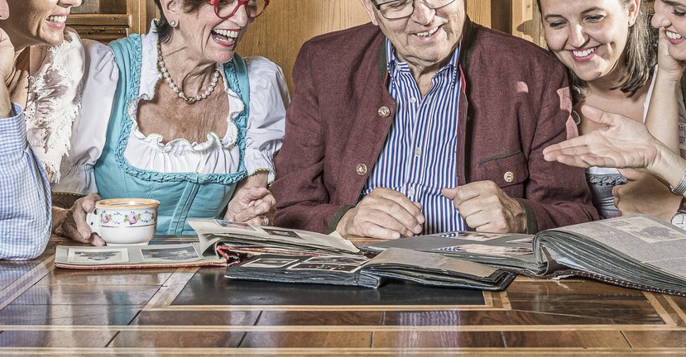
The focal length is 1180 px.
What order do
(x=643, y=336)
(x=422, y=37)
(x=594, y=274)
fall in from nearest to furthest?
(x=643, y=336) → (x=594, y=274) → (x=422, y=37)

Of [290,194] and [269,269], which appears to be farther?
[290,194]

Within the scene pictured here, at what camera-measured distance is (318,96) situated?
287cm

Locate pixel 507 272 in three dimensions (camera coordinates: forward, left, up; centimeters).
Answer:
(194, -27, -15)

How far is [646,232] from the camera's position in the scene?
6.96 feet

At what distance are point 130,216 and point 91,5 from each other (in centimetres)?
240

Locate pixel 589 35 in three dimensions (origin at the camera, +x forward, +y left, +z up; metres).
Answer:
(2.91, -0.62, 0.36)

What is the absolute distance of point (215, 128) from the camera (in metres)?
2.97

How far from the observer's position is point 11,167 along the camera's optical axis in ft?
7.36

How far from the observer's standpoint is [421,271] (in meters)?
1.92

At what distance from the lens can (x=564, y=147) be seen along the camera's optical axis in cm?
226

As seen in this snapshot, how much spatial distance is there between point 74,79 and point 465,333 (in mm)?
1586

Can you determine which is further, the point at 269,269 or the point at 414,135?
the point at 414,135

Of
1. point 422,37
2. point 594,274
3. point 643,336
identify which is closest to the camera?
point 643,336

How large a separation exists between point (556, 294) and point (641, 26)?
1351mm

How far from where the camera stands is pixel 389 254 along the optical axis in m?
2.05

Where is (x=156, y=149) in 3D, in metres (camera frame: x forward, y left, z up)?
(2.88, 0.45, 0.07)

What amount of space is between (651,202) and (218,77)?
113cm

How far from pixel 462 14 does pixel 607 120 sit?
524 millimetres

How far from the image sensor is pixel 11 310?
1.80 metres

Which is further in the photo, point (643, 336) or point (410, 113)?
point (410, 113)

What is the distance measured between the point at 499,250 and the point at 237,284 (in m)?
0.48

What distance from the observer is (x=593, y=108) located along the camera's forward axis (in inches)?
113
